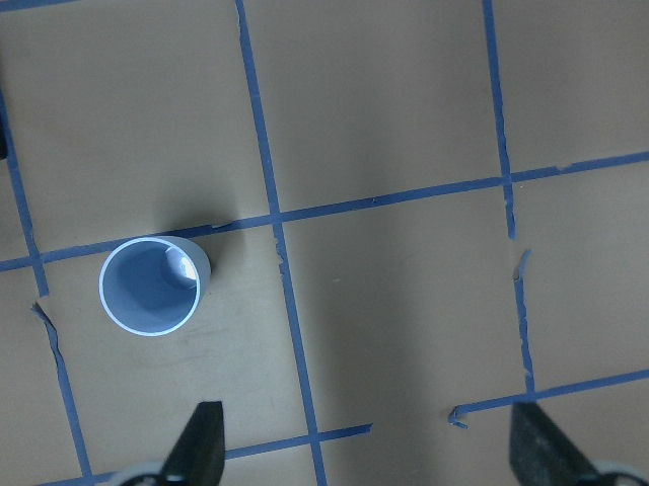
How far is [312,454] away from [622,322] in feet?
1.201

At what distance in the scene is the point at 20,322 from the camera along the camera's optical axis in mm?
474

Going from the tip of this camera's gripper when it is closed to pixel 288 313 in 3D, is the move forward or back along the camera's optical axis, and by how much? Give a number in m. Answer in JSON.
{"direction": "forward", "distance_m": 0.329}

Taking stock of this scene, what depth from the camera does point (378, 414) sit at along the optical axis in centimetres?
50.7

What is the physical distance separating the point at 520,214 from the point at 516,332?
12.8 cm

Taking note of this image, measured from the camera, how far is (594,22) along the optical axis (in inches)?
18.72

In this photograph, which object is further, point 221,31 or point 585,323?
point 585,323

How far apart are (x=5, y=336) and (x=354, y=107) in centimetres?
42.2

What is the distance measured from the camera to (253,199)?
0.475 metres

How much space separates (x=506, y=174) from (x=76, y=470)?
0.547m

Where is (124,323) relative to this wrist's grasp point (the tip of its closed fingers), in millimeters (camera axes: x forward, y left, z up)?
(220, 177, -6)

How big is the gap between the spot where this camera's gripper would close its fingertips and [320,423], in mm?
370

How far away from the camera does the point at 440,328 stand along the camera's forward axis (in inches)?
19.72

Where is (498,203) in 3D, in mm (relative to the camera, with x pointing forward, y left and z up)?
(490, -178, 44)

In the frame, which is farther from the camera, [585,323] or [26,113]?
[585,323]

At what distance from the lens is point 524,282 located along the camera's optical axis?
0.501 metres

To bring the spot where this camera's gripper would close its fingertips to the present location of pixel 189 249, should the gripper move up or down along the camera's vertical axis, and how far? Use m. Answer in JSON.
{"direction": "up", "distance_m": 0.053}

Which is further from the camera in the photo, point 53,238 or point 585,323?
point 585,323

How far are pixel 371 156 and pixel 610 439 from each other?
41.7cm

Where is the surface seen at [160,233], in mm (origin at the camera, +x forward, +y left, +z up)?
(474, 168, 12)

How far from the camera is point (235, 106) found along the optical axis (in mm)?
464

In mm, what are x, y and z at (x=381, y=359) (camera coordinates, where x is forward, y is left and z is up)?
(501, -58, -123)

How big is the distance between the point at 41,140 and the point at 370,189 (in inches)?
12.86

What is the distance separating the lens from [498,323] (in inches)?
19.85

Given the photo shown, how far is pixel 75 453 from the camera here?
1.614 ft
